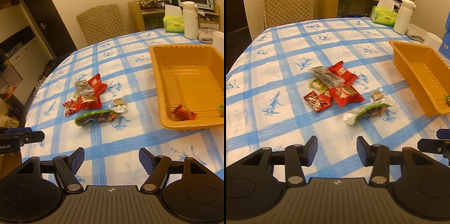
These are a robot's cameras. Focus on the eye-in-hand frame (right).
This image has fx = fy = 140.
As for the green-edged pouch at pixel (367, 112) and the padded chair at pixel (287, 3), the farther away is the padded chair.
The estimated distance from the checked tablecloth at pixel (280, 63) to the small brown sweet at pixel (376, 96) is twenty-eight centimetres.
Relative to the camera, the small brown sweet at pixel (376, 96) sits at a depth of thirty-two centimetres.
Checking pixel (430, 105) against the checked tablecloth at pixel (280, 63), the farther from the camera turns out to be the checked tablecloth at pixel (280, 63).
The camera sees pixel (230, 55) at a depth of one hundred fifty-four centimetres.
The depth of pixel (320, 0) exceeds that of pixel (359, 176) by eighty-four centimetres.
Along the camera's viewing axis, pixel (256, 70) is thirty-five centimetres out.
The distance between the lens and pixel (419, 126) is thirty centimetres.
